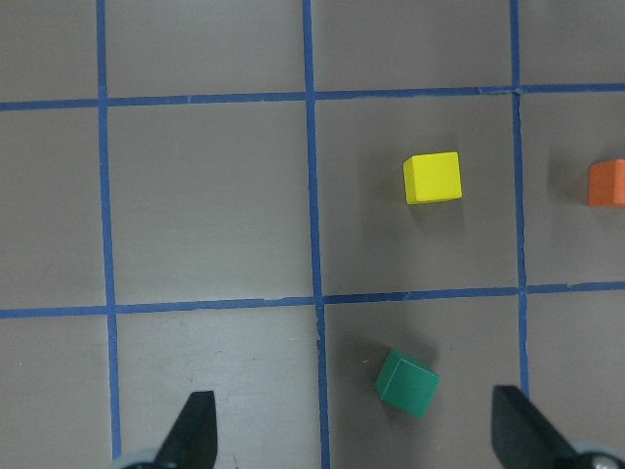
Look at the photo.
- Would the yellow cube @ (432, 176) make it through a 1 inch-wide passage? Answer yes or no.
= no
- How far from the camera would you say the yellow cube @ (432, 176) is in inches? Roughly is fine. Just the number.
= 19
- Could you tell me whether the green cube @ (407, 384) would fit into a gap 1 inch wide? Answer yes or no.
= no
